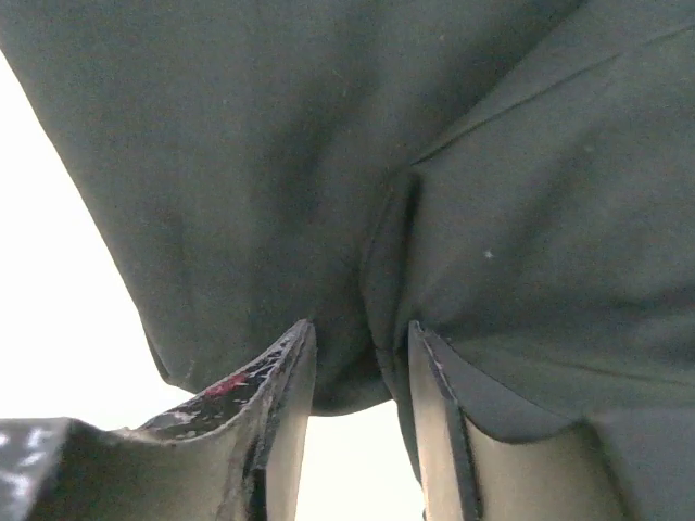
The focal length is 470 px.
The approach depth from the fingertips to the black cloth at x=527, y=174 is about 1.8 cm.
Relative to the gripper, the black cloth is on the right.
